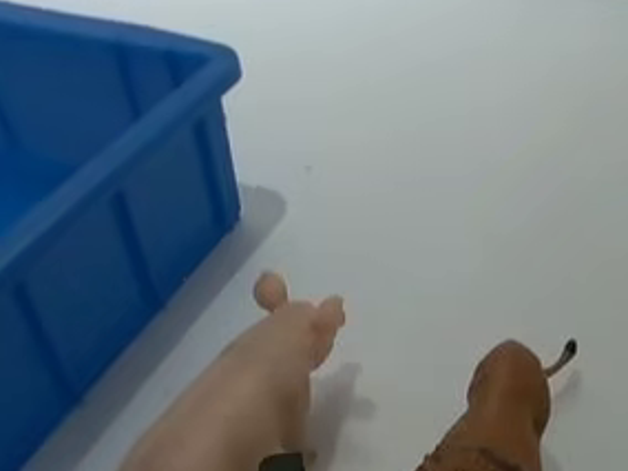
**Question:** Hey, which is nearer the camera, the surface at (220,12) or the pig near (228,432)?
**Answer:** pig near (228,432)

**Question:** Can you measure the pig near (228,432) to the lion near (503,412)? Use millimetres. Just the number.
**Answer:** 69

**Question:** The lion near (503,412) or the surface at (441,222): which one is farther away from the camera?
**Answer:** surface at (441,222)

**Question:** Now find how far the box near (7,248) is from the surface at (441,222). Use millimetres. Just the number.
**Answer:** 166

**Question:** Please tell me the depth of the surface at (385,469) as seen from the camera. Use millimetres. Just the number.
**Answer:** 266

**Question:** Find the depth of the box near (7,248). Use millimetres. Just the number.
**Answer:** 255

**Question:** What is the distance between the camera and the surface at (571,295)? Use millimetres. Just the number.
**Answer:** 312

